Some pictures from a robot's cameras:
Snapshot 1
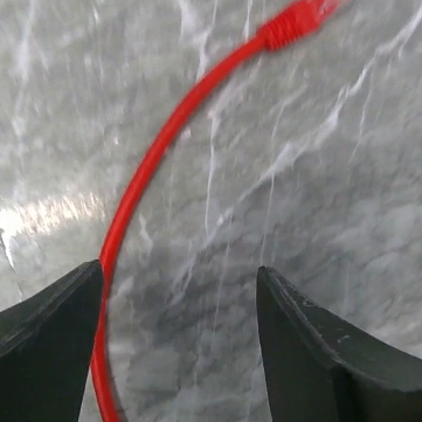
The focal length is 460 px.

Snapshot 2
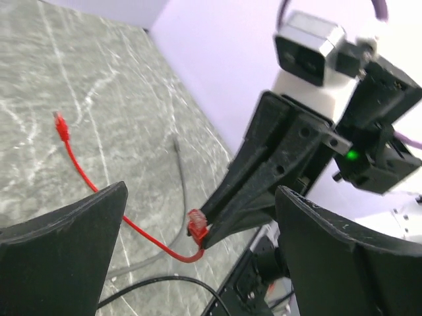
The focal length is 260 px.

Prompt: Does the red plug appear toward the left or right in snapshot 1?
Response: right

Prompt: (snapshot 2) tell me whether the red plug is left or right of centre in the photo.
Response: left

